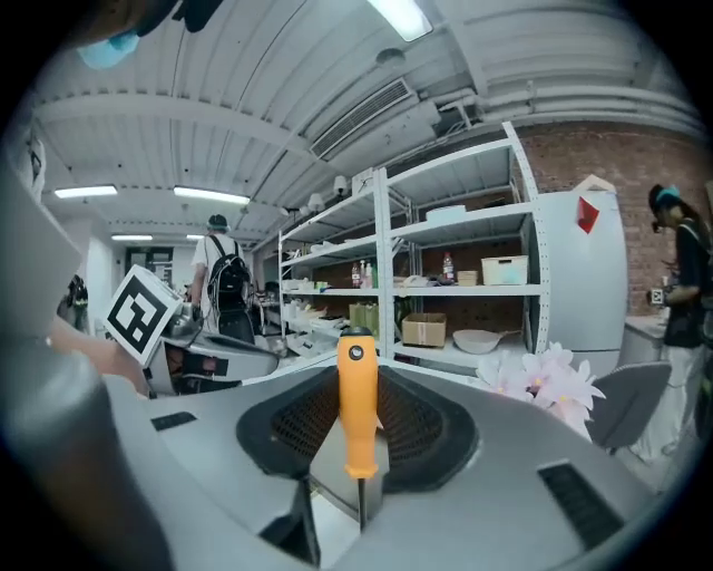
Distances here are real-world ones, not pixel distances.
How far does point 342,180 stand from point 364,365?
192.3 centimetres

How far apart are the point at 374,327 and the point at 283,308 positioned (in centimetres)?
165.9

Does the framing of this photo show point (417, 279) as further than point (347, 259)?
No

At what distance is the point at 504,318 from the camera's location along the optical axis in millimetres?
1135

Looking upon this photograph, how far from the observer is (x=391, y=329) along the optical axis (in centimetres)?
119.1

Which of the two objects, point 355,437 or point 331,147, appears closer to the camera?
point 355,437

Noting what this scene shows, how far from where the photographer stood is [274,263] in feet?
10.35

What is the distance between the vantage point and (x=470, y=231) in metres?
1.03

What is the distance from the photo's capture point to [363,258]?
2.10m

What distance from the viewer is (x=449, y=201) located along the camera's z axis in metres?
1.38

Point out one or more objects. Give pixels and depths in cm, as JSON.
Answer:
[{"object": "screwdriver", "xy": [358, 413], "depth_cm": 9.9}]

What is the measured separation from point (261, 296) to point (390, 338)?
3.66 m

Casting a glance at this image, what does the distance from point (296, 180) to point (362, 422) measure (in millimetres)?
3233

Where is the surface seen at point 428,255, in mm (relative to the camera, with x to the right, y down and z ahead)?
(695, -292, 1569)

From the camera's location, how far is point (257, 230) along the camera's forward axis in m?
4.58

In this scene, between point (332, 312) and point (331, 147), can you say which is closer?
point (331, 147)

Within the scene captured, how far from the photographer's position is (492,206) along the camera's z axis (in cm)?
72.3

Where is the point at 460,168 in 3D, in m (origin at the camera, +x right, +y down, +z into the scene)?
(0.718, -0.813, 0.927)
